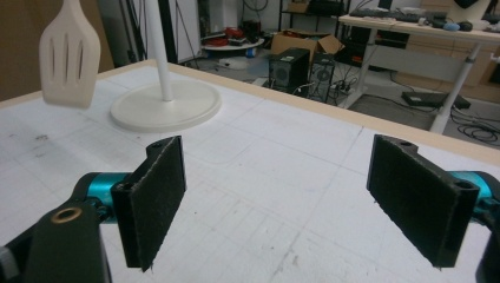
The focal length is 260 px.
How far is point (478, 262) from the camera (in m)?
0.244
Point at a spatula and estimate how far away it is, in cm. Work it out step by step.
Location: (70, 45)
Endpoints: (39, 54), (99, 54)
Size in pixels = 99 - 39 = 60 px
True size ≈ 6.3 cm
Depth = focal length · true size / size in pixels = 260 · 6.3 / 60 = 27.3 cm
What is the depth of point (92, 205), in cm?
6.5
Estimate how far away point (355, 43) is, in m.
2.639
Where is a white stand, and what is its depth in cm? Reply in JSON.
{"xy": [168, 106], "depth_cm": 48.5}
